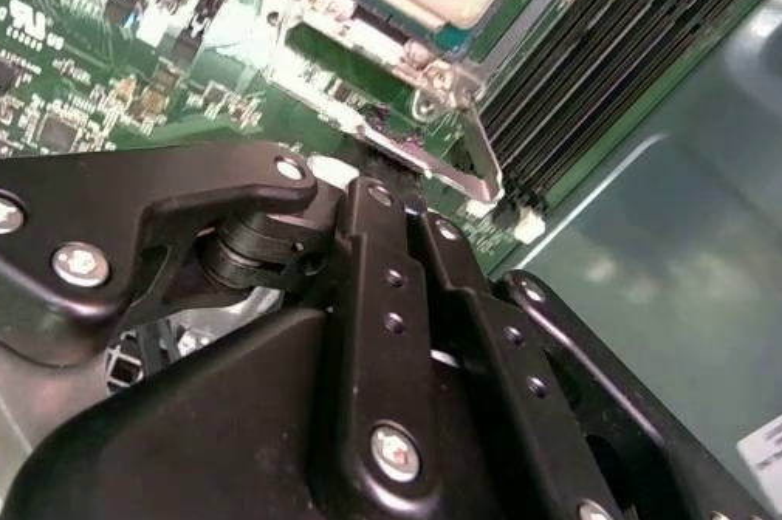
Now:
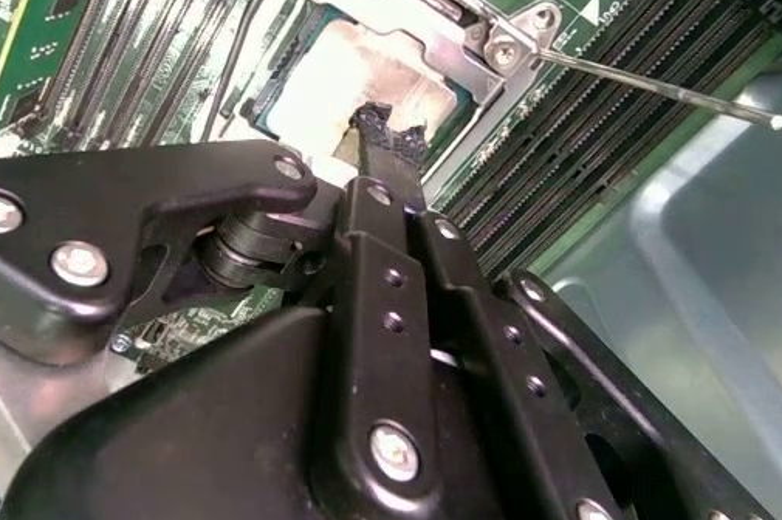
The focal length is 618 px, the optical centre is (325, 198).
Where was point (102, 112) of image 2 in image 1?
out of view
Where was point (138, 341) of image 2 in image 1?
hidden
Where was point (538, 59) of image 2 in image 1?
out of view
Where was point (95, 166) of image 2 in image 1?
on the gripper
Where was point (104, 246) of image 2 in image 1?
on the gripper
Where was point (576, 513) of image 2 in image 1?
on the gripper
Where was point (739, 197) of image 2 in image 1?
out of view
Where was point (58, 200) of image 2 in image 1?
on the gripper
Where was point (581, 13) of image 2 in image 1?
out of view
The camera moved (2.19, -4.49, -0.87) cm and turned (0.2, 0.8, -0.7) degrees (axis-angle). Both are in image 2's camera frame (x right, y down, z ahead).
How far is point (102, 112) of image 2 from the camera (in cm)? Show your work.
Match in image 1: out of view, so can't triangulate
Depth by eye ~ 17.9 cm
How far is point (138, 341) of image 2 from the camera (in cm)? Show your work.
Match in image 1: hidden, so can't triangulate
Depth by eye ~ 21.8 cm
